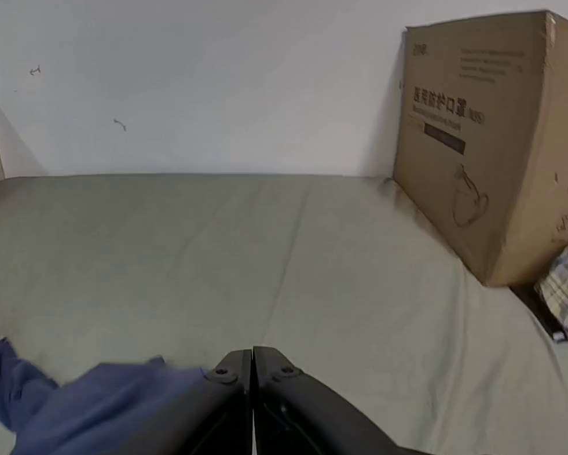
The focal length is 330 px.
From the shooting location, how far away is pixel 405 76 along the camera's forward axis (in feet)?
3.006

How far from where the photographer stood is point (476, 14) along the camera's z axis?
31.67 inches

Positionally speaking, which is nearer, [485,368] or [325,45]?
[485,368]

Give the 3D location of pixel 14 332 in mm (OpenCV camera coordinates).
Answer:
(-391, 163, 360)

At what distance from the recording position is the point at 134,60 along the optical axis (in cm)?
87.1

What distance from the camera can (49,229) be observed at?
63.5 centimetres

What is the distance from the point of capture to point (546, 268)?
0.526 metres

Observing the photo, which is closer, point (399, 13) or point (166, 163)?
point (399, 13)

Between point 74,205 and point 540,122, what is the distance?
3.395ft

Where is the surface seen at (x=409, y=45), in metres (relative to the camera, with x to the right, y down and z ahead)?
(0.395, -0.550, 0.867)

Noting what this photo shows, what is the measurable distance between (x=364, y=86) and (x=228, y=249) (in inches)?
26.31

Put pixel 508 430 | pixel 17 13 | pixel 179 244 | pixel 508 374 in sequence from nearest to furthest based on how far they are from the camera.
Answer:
pixel 508 430 → pixel 508 374 → pixel 179 244 → pixel 17 13

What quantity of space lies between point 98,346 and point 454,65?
0.871 metres

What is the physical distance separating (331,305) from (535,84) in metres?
0.485

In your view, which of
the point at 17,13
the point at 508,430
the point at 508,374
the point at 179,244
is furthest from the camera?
the point at 17,13

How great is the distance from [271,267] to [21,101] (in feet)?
3.703

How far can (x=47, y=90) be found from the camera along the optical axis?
0.886 meters

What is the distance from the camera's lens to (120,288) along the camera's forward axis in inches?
19.15

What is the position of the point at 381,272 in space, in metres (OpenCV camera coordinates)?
(0.176, 0.082, 0.575)

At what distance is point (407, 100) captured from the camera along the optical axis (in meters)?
0.923

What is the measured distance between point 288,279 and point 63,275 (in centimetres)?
40.1

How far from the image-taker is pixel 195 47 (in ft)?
2.842

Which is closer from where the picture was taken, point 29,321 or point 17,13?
point 29,321
